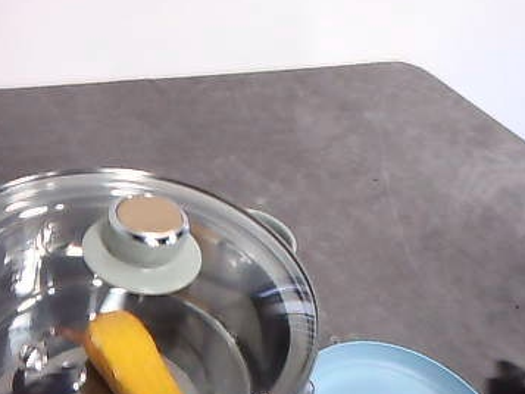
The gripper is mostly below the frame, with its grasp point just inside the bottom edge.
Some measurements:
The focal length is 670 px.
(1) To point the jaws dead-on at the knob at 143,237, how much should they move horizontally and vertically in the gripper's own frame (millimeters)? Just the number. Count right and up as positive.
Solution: (-79, -52)
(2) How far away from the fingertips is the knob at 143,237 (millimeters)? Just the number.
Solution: 255
